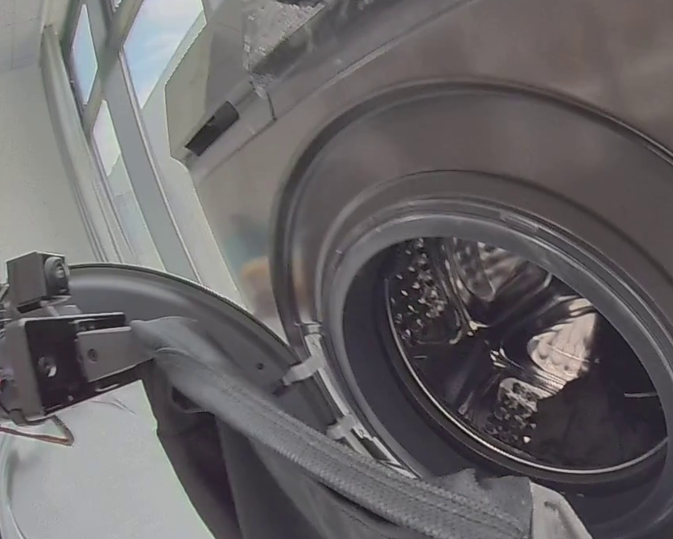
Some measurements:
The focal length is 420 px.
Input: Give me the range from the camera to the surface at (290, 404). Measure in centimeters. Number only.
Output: 41.8
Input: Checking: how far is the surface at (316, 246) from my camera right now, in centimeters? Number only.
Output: 35.7
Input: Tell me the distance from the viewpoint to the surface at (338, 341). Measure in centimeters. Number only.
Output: 39.0
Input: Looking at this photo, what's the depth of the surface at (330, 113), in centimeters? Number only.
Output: 26.8
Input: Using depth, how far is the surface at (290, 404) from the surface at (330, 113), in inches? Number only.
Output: 11.0
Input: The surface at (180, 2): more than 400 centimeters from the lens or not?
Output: no
